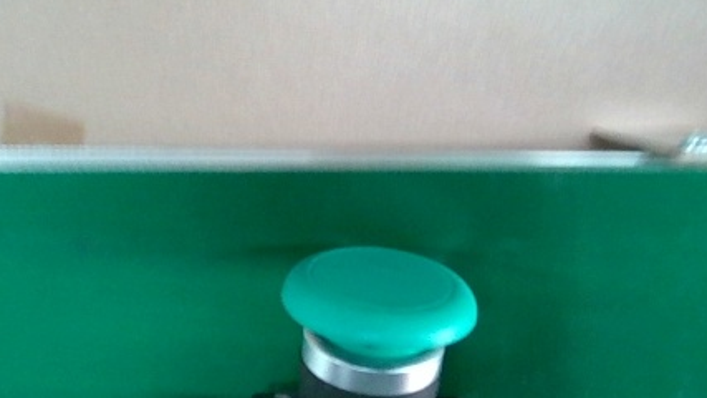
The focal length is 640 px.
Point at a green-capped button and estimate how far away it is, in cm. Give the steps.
Pixel: (388, 305)
Endpoints: (283, 304), (476, 304)
Size in pixels = 476 - 283 = 193 px
Real size ~ 4.0 cm
Depth = focal length * real size / size in pixels = 640 * 4.0 / 193 = 13.3 cm
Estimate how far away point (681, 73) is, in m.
0.20
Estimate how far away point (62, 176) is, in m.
0.15
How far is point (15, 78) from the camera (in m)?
0.22
